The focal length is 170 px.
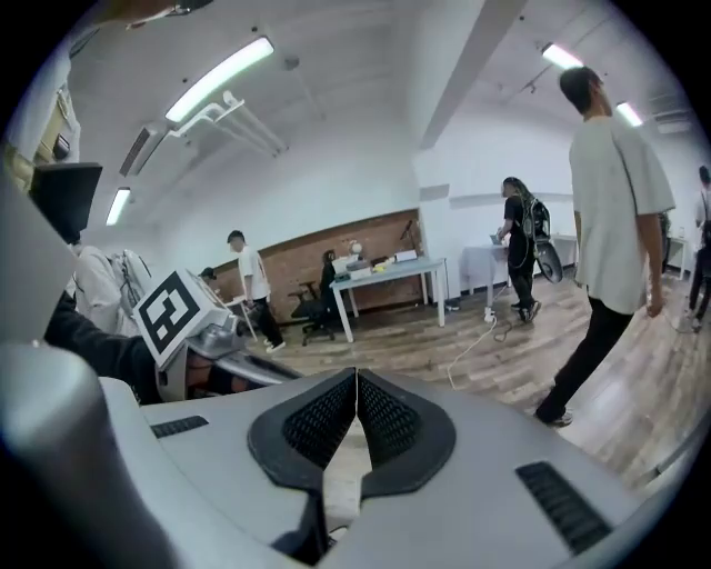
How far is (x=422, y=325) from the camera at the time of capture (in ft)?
6.336

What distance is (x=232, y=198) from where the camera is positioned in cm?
206.4

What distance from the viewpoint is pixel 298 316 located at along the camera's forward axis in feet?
6.618

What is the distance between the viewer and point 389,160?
183.4 cm

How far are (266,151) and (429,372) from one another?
10.218 ft

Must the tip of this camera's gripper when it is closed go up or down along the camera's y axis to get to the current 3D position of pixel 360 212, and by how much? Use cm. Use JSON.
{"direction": "up", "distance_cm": 101.5}

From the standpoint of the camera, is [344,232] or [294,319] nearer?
[344,232]

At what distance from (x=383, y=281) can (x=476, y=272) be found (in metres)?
1.336

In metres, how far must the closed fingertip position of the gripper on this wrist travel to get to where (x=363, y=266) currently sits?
1.606

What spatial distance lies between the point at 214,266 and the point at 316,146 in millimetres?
2548

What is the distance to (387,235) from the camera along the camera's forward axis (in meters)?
2.221

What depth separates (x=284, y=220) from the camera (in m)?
2.148

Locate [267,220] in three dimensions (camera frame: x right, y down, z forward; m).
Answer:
(-1.312, -0.957, 2.156)

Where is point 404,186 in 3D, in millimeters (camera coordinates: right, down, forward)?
(606, -1297, 1925)

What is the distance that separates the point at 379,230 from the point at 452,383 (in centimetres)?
193.8

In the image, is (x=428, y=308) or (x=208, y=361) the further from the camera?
(x=428, y=308)

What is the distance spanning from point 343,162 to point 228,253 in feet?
7.468

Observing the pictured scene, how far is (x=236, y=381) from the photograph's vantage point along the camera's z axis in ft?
0.349

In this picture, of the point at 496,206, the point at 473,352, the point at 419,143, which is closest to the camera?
the point at 473,352

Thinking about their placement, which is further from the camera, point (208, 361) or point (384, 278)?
point (384, 278)

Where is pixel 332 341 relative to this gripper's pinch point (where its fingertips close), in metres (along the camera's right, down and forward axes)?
(-0.304, 0.630, 1.894)

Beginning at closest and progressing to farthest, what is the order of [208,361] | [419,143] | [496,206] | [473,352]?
1. [208,361]
2. [473,352]
3. [419,143]
4. [496,206]

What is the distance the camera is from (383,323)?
2176mm

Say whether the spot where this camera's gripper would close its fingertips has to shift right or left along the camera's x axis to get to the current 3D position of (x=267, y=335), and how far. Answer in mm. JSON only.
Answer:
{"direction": "left", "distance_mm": 1170}

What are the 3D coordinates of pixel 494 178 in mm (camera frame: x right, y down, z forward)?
(2014, -1594, 1787)

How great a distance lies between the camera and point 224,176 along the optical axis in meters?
1.954

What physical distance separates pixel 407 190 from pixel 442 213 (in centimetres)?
55.6
